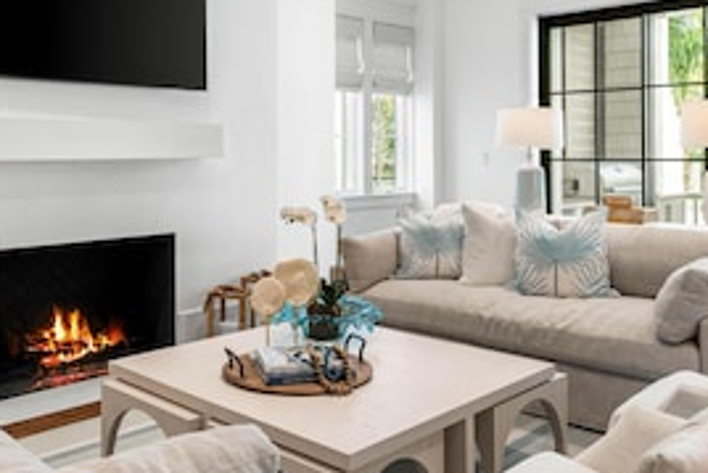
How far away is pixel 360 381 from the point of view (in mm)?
2516

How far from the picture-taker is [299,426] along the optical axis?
216 centimetres

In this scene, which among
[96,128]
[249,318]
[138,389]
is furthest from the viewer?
[249,318]

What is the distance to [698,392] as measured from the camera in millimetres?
2199

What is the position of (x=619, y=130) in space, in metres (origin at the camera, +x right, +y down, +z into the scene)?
(1.74, -0.73, 5.52)

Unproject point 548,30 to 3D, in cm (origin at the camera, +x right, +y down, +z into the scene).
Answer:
(136, -148, 573)

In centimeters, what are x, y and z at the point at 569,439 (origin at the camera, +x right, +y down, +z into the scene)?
(83, 79, 340)

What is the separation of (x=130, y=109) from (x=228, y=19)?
0.80m

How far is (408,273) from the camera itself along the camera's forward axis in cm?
436

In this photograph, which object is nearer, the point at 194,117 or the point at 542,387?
the point at 542,387

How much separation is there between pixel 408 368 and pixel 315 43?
2722 millimetres

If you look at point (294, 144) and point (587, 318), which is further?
point (294, 144)

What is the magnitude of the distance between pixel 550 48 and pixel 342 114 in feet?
5.08

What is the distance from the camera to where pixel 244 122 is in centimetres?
430

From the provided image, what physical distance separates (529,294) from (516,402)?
136cm

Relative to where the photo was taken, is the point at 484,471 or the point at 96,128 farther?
the point at 96,128

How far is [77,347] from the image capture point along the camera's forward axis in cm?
373

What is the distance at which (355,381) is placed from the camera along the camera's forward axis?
2500mm

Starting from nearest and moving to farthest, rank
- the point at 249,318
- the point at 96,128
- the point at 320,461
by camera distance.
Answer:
the point at 320,461, the point at 96,128, the point at 249,318

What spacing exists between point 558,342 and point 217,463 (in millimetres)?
2646

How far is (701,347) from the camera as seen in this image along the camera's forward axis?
10.7 ft

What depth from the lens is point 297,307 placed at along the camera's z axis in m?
2.68

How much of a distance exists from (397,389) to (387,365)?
250mm
